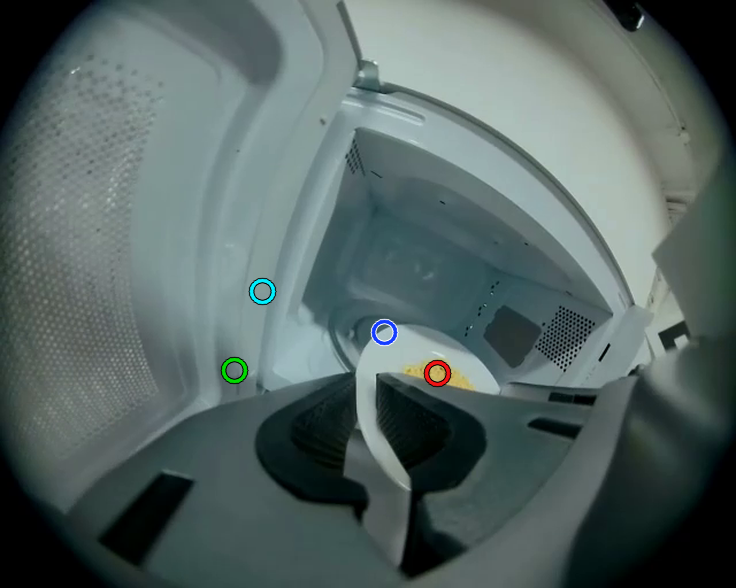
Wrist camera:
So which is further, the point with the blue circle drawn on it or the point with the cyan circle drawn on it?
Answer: the point with the blue circle drawn on it
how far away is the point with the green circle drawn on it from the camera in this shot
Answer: 0.084m
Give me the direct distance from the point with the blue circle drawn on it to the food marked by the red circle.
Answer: 0.061m
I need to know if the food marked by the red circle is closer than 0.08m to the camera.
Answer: no
